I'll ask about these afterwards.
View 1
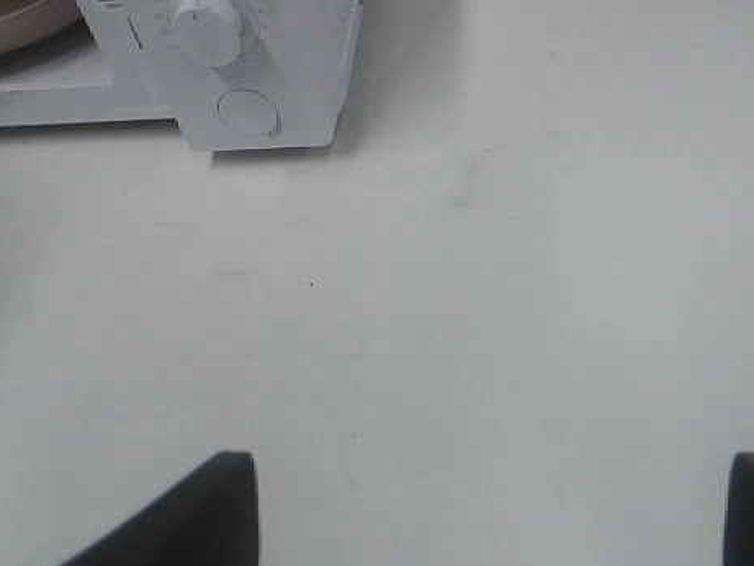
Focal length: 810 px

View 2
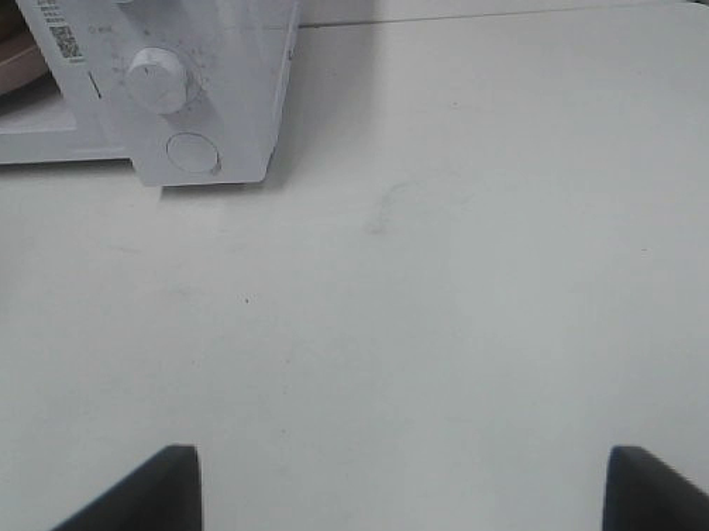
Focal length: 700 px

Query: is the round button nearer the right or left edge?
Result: left
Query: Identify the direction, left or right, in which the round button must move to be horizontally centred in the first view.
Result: right
